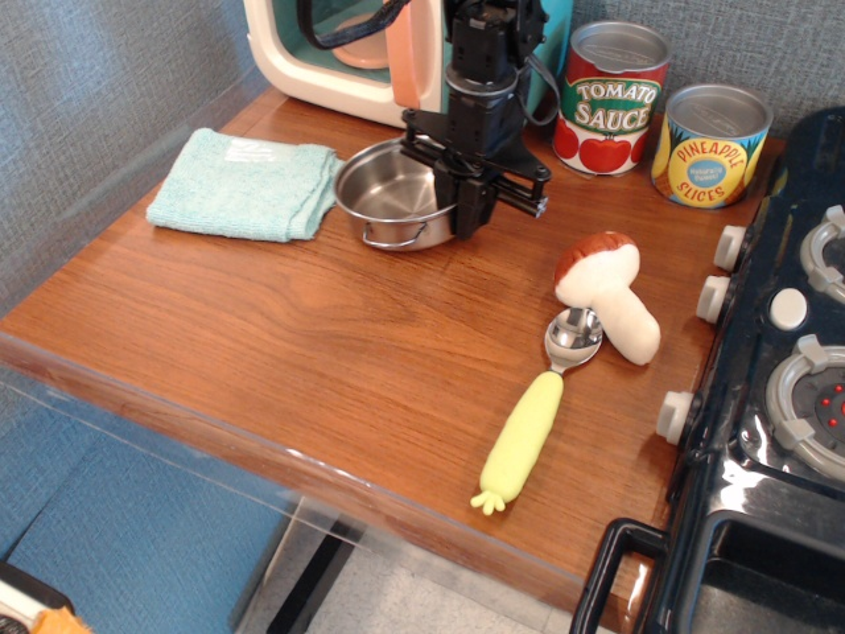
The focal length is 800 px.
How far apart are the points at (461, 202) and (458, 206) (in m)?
0.003
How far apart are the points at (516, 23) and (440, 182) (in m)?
0.118
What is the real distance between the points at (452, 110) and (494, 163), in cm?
3.8
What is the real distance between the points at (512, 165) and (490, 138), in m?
0.020
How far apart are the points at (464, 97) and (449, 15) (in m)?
0.042
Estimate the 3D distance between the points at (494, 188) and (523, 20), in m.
0.108
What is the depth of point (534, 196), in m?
0.466
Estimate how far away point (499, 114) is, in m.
0.448
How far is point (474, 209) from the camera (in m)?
0.486
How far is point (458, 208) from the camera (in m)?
0.517
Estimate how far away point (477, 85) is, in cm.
42.9
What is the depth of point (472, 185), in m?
0.475
